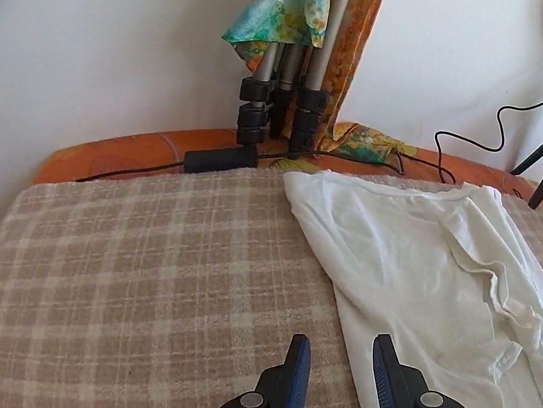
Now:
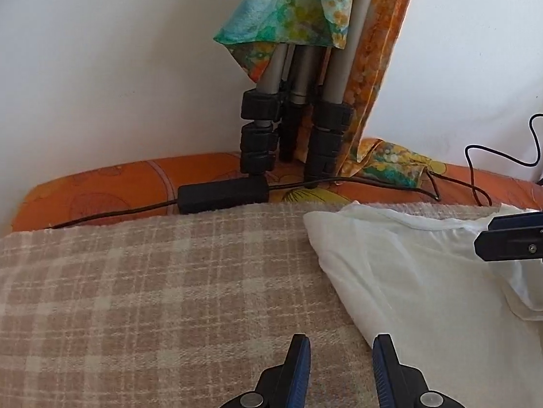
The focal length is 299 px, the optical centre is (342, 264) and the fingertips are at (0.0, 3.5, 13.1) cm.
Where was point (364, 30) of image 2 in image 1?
[341, 32]
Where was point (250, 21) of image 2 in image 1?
[250, 25]
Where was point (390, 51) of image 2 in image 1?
[362, 49]
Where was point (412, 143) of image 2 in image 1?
[386, 128]
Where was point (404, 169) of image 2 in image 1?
[375, 148]
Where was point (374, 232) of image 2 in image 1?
[339, 190]
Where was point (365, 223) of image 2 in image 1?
[332, 183]
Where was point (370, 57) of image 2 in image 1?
[346, 53]
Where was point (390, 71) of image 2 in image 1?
[361, 66]
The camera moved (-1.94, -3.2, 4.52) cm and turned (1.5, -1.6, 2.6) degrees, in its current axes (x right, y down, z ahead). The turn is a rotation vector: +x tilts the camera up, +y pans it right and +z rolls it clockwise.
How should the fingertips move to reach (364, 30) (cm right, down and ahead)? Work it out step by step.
In image 1: (341, 32)
Lens distortion: too large to triangulate
Depth ≈ 16.6 cm
Right of the camera ≈ 1.6 cm
Down from the camera ≈ -16.8 cm
Offset = (right, down, depth) - fingertips = (1.6, -16.8, 16.6) - (0.0, 3.5, 13.1) = (1.6, -20.3, 3.5) cm
Between the fingers? no
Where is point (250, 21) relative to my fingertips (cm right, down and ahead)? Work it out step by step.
In image 1: (250, 25)
Lens distortion: too large to triangulate
Depth ≈ 11.5 cm
Right of the camera ≈ -4.9 cm
Down from the camera ≈ -13.0 cm
Offset = (right, down, depth) - fingertips = (-4.9, -13.0, 11.5) - (0.0, 3.5, 13.1) = (-4.9, -16.5, -1.6) cm
Between the fingers? no
